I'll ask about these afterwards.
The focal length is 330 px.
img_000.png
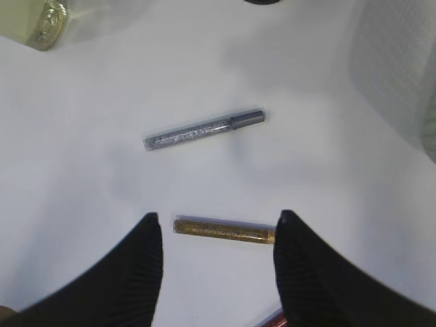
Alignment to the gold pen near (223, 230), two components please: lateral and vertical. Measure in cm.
Right by 1.1 cm / down by 14.2 cm.

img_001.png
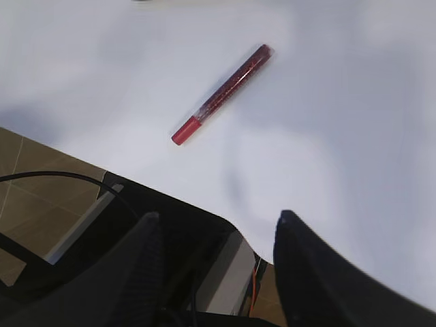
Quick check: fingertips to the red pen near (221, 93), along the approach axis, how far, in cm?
About 22.2 cm.

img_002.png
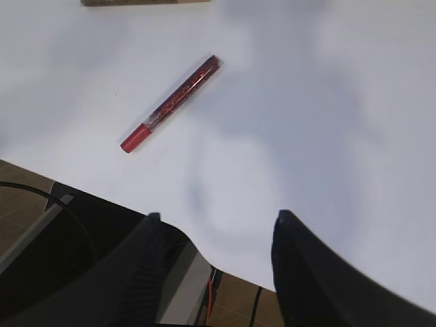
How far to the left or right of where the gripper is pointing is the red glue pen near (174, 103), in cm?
Left by 3.7 cm.

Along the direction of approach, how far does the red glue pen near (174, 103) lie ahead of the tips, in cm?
About 22.2 cm.

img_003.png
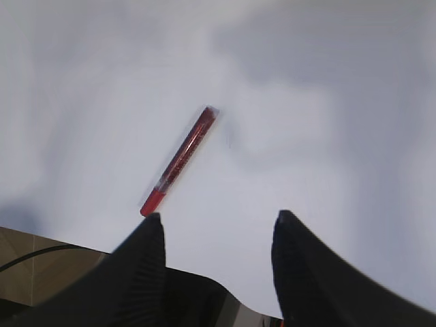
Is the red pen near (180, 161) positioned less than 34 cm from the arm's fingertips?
Yes.

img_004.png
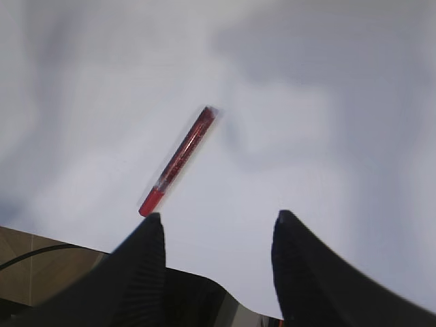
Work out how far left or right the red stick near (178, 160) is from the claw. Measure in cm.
Left by 3.3 cm.

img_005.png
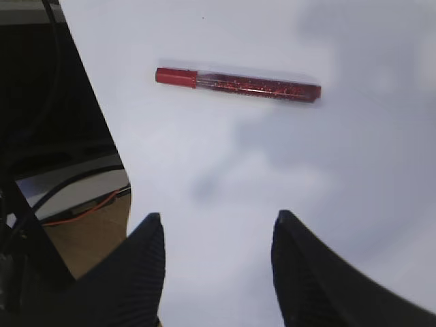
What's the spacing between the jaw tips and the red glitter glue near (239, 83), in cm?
About 16.1 cm.

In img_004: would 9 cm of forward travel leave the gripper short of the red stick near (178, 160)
Yes.

